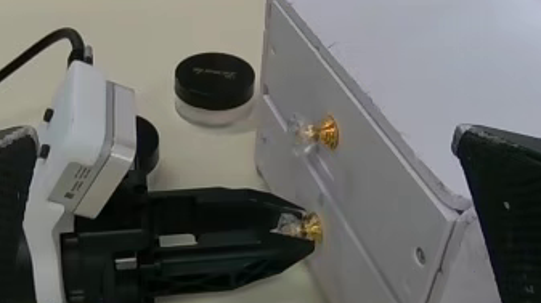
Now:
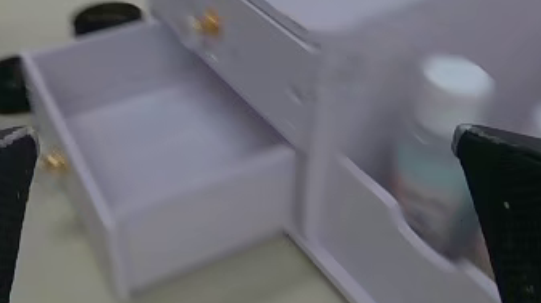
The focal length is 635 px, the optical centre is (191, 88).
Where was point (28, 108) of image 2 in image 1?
hidden
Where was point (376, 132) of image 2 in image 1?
out of view
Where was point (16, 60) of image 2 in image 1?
hidden
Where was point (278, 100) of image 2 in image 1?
[395, 253]
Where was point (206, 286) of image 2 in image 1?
out of view
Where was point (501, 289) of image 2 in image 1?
on the gripper
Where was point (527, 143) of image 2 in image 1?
on the gripper
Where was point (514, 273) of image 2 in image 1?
on the gripper
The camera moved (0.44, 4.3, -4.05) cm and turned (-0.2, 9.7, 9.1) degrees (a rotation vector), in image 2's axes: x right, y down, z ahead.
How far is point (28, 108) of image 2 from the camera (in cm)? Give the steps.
Match in image 1: hidden, so can't triangulate
Estimated depth ~ 37.2 cm
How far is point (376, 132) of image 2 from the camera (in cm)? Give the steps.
Match in image 1: out of view, so can't triangulate
Estimated depth ~ 27.4 cm
